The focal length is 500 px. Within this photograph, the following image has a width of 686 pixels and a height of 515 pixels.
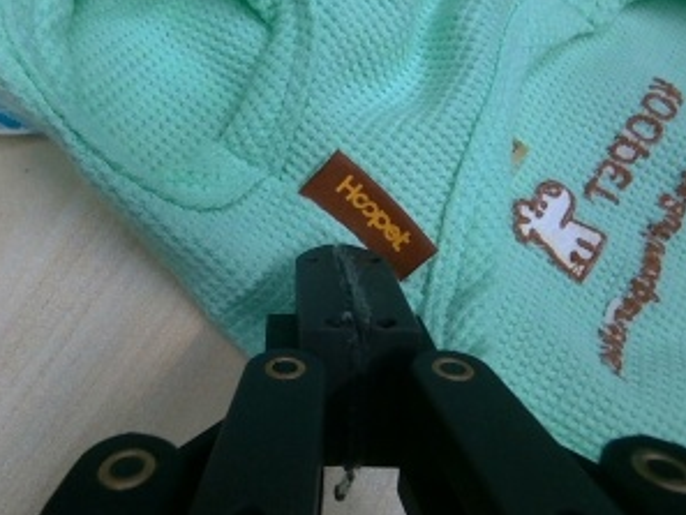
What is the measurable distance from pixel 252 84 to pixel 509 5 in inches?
3.07

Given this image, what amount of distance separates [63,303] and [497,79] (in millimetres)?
122

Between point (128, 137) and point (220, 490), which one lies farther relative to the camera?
point (128, 137)

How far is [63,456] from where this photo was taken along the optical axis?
9.4 centimetres

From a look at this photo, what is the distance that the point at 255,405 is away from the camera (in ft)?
0.20

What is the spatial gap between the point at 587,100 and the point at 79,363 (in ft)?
0.49

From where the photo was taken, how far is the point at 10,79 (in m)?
0.09

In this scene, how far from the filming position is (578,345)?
0.411 ft

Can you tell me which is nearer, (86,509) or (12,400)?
(86,509)

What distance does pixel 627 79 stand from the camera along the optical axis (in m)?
0.15

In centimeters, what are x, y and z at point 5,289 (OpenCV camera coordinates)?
(-7.2, 0.7, 10.0)

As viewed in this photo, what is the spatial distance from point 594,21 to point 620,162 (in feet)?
0.15

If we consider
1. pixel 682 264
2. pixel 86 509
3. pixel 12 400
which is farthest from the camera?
pixel 682 264

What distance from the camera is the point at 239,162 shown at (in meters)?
0.10

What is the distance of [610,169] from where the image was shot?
5.61 inches

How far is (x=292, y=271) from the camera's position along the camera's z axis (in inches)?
3.80

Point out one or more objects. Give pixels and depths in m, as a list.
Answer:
- garment (555, 118): 0.144 m
- orange label (370, 213): 0.108 m

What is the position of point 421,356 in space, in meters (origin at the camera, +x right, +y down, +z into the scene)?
(0.011, 0.014, 0.074)
